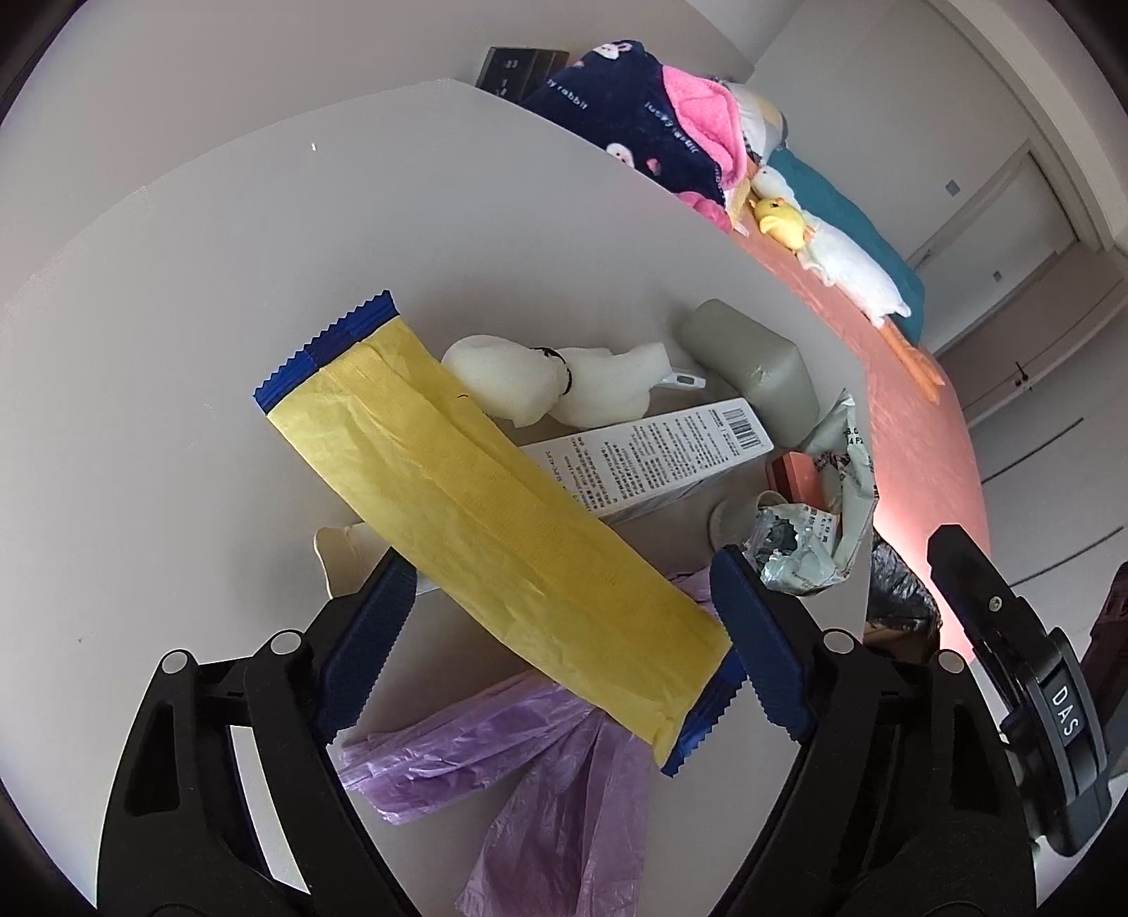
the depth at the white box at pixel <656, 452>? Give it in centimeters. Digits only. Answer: 14.4
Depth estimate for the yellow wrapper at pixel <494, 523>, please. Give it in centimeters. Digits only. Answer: 9.4
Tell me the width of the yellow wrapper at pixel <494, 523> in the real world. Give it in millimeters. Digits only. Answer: 37
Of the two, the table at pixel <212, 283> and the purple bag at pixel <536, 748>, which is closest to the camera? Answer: purple bag
